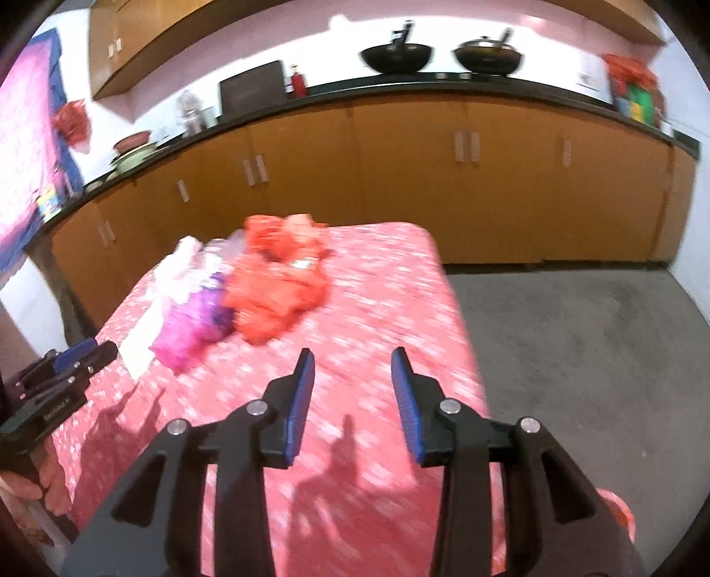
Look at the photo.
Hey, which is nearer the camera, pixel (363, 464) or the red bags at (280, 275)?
pixel (363, 464)
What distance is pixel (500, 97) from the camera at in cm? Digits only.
62.7
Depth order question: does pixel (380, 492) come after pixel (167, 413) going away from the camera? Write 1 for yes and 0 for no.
0
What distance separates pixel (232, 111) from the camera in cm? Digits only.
117.5
